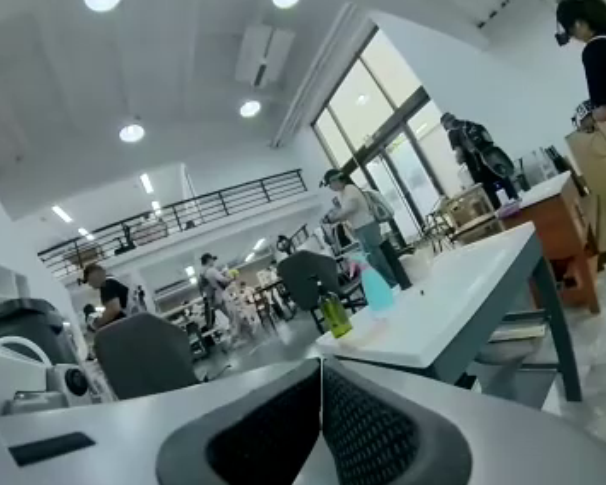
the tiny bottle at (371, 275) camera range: 0.76 m
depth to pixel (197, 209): 6.66 m
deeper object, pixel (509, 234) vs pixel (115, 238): Pixel (115, 238)
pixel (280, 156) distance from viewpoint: 7.80 m
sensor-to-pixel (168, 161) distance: 6.51 m
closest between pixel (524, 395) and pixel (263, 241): Pixel (524, 395)
